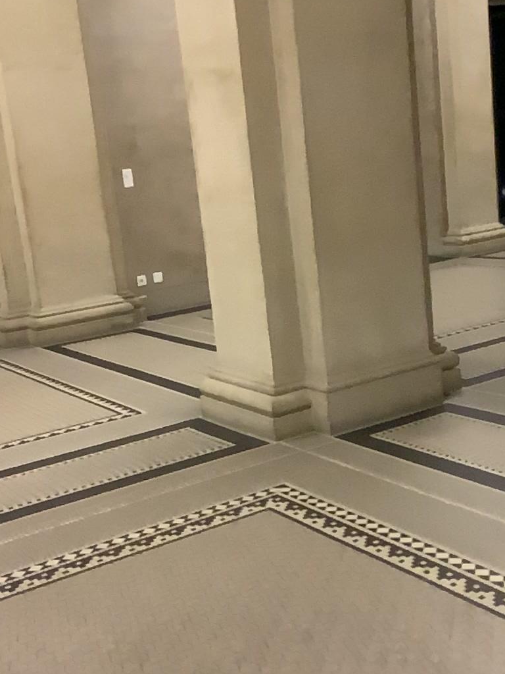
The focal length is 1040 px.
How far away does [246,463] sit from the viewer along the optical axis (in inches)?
178

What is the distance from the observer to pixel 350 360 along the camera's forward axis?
496 cm

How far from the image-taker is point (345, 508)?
3.89m

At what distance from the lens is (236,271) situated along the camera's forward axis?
5.00 meters

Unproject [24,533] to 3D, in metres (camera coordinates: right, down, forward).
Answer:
(-0.86, 0.74, 3.99)

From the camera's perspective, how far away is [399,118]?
4915mm

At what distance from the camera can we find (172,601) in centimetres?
325

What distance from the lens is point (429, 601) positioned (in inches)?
121

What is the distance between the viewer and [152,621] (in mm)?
3134

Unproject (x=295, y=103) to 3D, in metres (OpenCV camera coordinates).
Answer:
(0.19, -1.04, 4.63)

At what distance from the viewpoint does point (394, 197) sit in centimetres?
494
